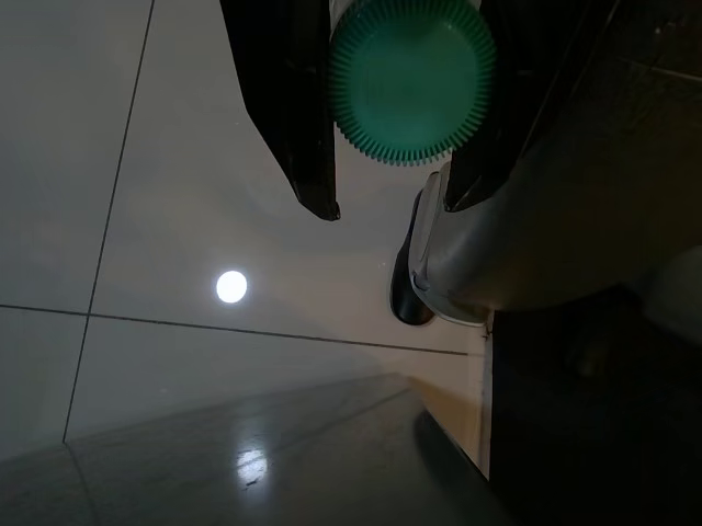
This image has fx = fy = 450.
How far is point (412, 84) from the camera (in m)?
0.08
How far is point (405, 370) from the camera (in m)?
0.63
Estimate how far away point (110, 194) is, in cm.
61.7
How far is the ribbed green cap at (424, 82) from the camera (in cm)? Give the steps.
Actual size ≈ 2.8 cm
Edges: (330, 82), (491, 82)
Apparent size = 491 - 330 = 161 px
Distance from the camera = focal length × actual size / apparent size = 450 × 2.8 / 161 = 7.8 cm
